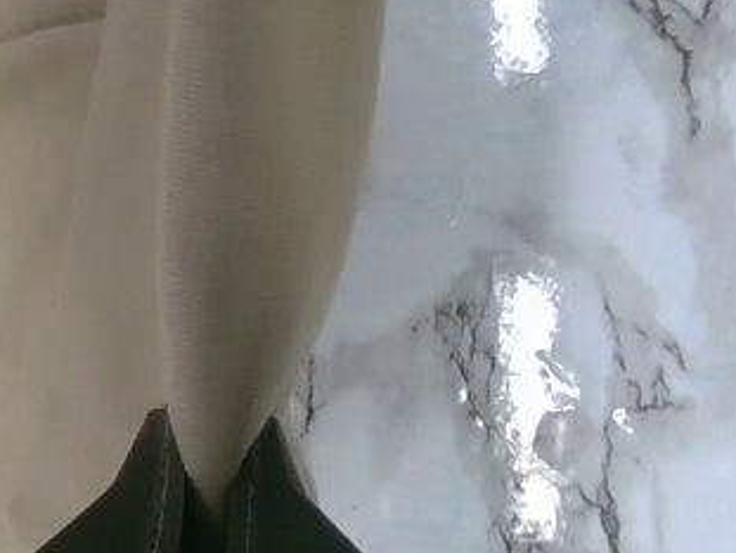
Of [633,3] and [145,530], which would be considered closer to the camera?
[145,530]

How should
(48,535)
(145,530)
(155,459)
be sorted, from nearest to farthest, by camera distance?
(145,530), (155,459), (48,535)

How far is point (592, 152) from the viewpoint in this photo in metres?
0.213

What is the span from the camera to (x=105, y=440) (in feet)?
0.634

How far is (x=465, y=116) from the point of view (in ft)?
0.687

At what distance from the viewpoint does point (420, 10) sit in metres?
0.207

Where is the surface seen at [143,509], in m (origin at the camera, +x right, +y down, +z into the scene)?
(-0.025, 0.026, 0.099)

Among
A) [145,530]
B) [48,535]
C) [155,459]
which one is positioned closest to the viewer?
[145,530]

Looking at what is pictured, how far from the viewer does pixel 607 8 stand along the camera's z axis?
0.211 metres

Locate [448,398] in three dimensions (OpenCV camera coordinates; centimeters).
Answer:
(1.8, 2.8, 21.3)

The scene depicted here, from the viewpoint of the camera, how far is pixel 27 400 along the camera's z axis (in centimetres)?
19.7

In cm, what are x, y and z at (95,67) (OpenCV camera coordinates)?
(-5.8, -4.4, 19.3)

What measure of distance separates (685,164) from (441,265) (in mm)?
58

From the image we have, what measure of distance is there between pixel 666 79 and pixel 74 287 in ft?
0.449

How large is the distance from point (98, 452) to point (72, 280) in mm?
38

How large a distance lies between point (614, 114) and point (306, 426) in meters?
0.097

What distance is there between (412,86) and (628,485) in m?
0.103

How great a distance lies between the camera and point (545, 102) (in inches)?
8.31

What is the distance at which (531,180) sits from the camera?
212 mm

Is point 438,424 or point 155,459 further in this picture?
point 438,424

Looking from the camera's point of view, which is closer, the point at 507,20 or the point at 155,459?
the point at 155,459

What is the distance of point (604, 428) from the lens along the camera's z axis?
0.711 feet

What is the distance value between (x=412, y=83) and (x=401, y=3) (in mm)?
17
